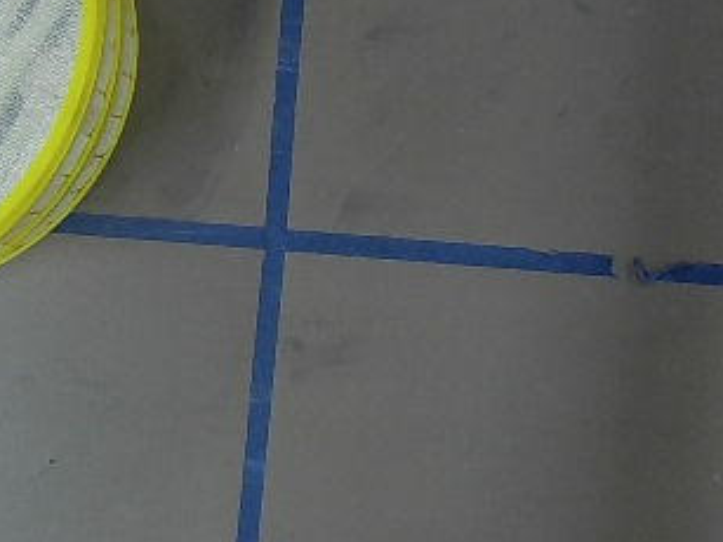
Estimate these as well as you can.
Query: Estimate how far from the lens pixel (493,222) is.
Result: 50.2 cm.
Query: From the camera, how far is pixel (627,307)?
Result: 51.4 cm.
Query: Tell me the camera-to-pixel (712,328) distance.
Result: 51.9 cm.
